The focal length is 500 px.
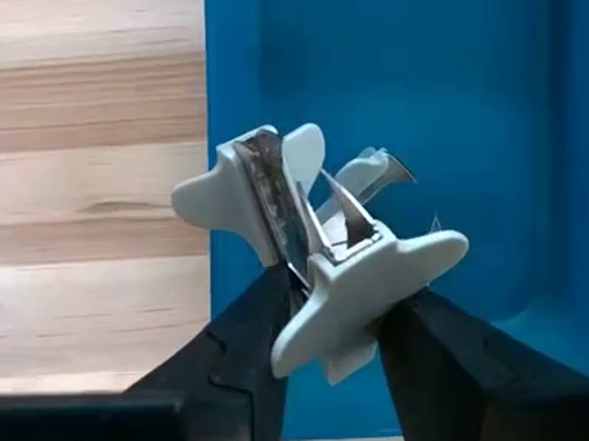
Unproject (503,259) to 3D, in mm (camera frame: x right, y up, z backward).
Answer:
(82, -15, -195)

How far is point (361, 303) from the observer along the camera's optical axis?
0.281ft

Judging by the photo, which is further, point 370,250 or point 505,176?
point 505,176

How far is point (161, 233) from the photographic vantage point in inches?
7.76

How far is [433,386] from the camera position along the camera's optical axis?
0.245ft

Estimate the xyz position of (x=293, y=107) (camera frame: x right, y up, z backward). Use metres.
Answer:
(0.000, 0.043, -0.187)

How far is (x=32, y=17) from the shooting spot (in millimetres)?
188

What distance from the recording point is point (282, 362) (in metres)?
0.081

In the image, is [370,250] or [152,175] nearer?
[370,250]

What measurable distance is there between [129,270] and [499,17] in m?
0.173

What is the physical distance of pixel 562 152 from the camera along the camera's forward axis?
7.35 inches

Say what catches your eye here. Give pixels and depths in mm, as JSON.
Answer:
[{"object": "white staple remover", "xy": [313, 230], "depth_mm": 99}]

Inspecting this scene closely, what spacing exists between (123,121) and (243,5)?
65 millimetres

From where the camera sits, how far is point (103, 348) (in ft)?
0.657

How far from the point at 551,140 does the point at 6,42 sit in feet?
0.701

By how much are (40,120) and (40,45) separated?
29mm

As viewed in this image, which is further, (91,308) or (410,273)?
(91,308)

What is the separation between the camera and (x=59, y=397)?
0.036m
